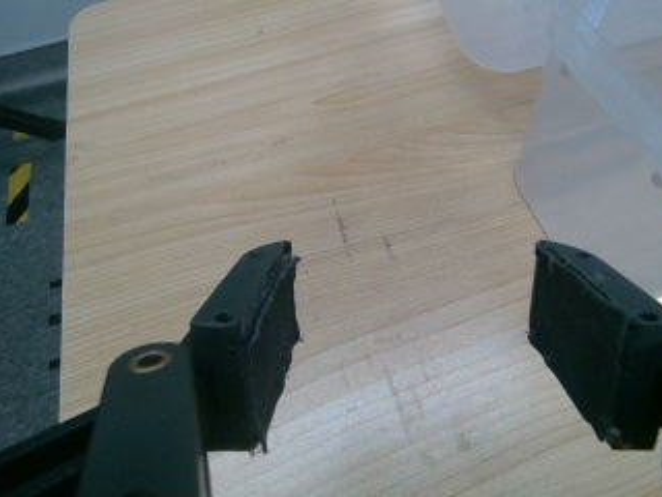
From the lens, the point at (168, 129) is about 299mm away.
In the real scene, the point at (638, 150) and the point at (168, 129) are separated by 264mm, point to point.
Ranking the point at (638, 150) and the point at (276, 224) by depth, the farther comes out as the point at (276, 224).
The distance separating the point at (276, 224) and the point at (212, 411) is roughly 181mm.
